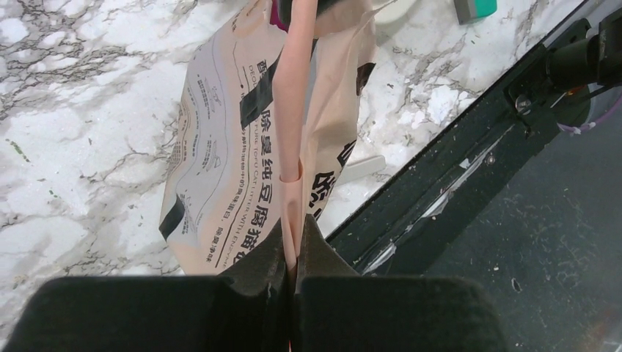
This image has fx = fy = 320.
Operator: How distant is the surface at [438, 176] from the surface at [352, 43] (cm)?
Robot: It's about 33.5 cm.
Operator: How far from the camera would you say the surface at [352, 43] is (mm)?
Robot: Roughly 141 mm.
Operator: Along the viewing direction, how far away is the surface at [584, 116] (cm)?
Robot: I'd estimate 50.9 cm.
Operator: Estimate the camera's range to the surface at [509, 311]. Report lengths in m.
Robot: Its depth is about 0.476 m.
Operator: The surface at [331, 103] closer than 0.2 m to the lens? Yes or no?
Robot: yes
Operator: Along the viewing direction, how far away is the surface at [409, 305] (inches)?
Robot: The depth is 1.3 in.
